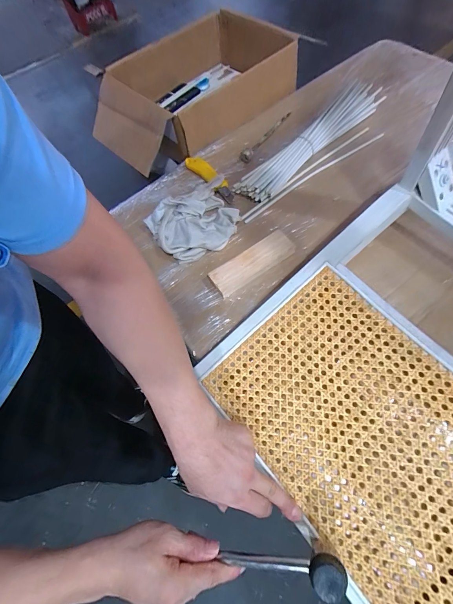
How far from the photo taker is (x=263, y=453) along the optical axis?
411mm

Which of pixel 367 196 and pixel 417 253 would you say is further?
pixel 367 196

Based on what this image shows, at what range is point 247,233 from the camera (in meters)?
0.598

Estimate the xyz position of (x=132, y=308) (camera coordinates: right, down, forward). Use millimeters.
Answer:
(-98, 6, 303)

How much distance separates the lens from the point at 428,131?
402mm

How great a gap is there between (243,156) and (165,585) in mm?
744

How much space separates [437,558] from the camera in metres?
0.326

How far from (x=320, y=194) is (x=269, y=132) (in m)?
0.230

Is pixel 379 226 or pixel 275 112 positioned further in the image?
pixel 275 112

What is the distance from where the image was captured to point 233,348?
1.506ft

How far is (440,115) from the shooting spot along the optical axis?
1.251ft

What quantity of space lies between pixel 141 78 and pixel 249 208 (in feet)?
2.109

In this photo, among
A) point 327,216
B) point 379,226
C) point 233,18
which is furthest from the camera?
point 233,18

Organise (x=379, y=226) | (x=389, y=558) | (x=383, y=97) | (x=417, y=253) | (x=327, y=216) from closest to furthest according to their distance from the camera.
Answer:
(x=389, y=558)
(x=379, y=226)
(x=417, y=253)
(x=327, y=216)
(x=383, y=97)

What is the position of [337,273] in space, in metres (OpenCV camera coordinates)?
(0.176, -0.044, 0.455)

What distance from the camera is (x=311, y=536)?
1.212 ft

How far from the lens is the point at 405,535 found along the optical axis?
34.1 centimetres

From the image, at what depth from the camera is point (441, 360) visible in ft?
1.290

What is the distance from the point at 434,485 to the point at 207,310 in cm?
39.9

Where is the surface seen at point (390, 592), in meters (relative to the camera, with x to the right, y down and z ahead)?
(0.187, 0.332, 0.328)

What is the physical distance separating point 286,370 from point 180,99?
0.869m

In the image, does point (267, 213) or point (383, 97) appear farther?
point (383, 97)

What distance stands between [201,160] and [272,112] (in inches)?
10.12
